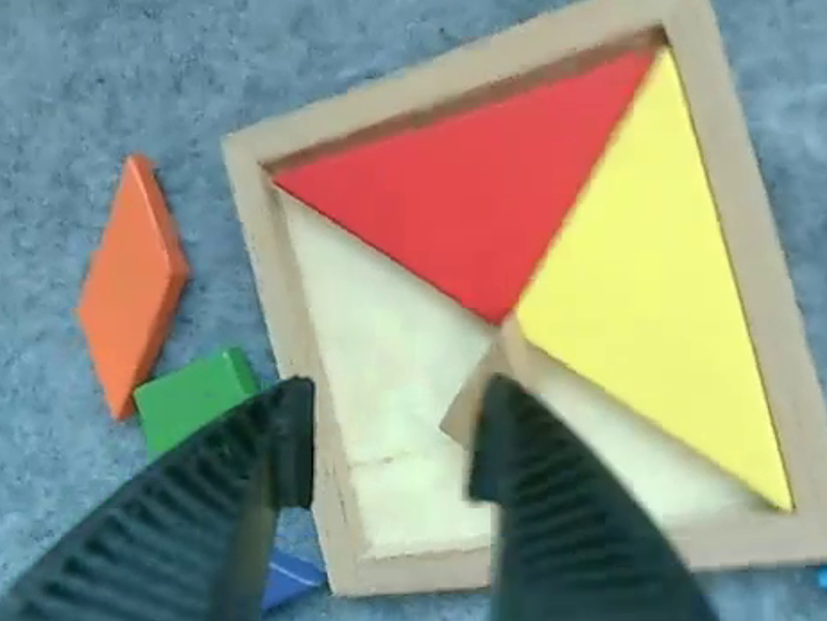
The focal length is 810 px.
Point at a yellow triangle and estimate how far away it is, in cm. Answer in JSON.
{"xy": [630, 299], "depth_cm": 17.1}
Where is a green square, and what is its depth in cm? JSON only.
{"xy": [181, 401], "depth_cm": 21.9}
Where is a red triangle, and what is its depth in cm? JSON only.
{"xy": [464, 197], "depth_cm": 18.4}
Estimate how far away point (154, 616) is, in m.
0.078
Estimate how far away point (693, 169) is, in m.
0.166
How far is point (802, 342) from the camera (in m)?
0.160
